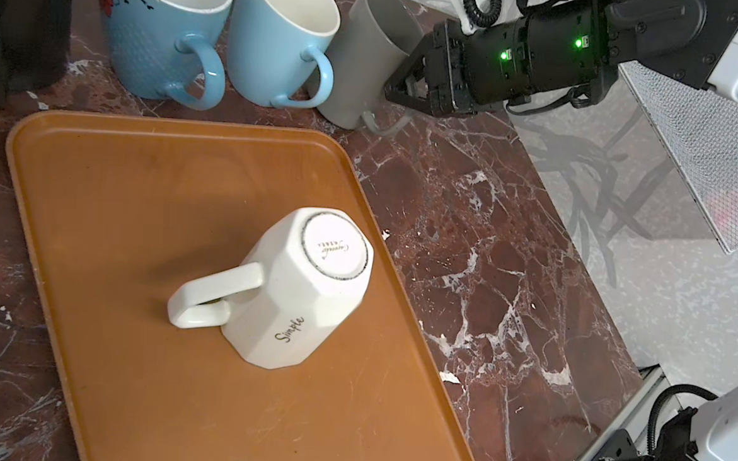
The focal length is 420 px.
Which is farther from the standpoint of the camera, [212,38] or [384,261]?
[384,261]

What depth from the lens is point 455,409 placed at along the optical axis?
0.407 m

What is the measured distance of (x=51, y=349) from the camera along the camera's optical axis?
10.92 inches

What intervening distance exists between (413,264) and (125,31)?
304 millimetres

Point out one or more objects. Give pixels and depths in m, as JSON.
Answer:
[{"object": "white mug", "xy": [292, 288], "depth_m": 0.261}, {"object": "grey mug", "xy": [370, 58], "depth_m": 0.432}, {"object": "orange tray", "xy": [213, 458], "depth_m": 0.283}]

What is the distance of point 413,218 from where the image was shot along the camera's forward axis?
20.00 inches

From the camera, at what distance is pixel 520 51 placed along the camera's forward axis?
0.336 m

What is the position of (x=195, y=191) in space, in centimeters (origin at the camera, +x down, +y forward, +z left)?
(-2.7, 37.5, 13.8)

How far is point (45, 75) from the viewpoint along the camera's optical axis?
349mm

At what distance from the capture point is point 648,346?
0.683 m

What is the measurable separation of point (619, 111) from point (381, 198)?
1.598ft

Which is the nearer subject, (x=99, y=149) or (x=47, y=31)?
(x=47, y=31)

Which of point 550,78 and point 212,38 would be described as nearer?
point 550,78

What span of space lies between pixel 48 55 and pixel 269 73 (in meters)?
0.156

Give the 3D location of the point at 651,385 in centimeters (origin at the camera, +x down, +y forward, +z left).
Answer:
(24.0, 62.5, -46.8)

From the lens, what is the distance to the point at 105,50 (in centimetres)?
40.2

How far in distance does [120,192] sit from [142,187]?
0.050 feet

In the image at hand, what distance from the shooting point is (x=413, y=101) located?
0.421 meters
